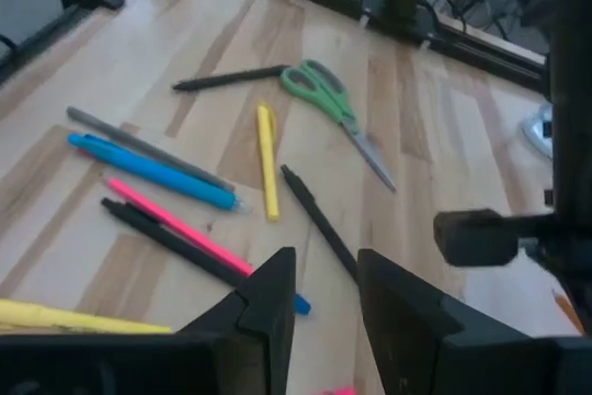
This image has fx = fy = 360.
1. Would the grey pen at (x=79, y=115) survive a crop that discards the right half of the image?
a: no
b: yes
b
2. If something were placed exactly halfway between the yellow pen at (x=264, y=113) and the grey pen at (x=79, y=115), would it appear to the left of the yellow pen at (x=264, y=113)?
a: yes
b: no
a
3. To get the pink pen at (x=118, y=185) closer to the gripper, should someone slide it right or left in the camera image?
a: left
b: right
b
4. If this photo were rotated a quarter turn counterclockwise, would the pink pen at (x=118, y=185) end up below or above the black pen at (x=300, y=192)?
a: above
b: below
b
